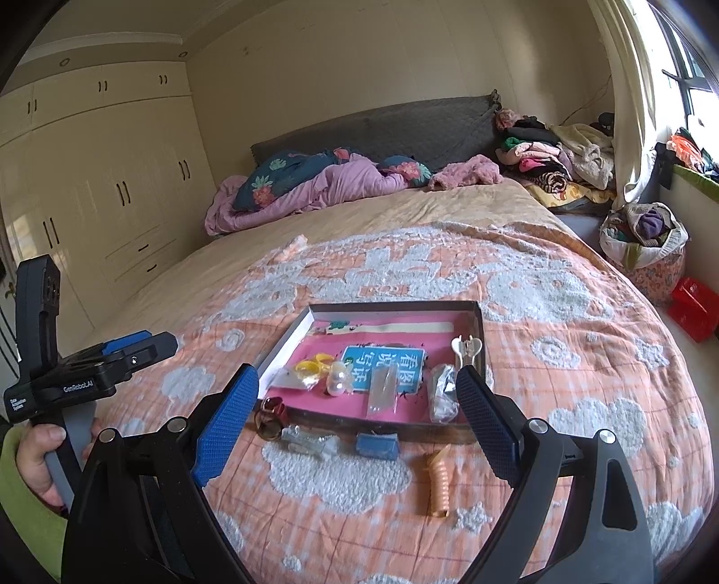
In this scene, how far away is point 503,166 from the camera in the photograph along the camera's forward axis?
5.098 feet

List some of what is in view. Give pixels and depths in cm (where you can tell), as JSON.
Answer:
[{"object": "clear bag", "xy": [310, 443]}, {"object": "laundry bag", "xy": [643, 238]}, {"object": "orange spiral clip", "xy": [438, 488], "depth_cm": 20.7}, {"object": "blue block", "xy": [378, 446], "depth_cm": 25.3}, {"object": "cream hair clip", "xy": [468, 348], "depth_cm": 32.3}]

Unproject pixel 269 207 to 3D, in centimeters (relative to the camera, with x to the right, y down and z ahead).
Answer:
(-53.7, -53.6, 157.7)

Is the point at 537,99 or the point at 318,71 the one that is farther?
the point at 318,71

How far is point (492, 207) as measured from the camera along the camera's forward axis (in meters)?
0.957

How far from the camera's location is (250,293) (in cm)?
71.2

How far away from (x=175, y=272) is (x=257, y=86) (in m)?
2.027

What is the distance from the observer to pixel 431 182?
135.6 centimetres

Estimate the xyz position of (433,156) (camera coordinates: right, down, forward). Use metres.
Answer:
(0.564, -1.019, 1.789)

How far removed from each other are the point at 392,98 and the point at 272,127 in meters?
1.141

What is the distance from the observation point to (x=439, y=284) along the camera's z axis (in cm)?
54.1

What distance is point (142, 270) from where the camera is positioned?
1.845 metres

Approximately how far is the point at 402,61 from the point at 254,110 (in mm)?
1453

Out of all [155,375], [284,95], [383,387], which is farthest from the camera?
[284,95]

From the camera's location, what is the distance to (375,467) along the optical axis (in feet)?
0.835

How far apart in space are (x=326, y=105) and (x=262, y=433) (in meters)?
2.451

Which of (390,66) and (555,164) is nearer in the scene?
(555,164)

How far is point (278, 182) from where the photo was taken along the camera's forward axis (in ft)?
4.955
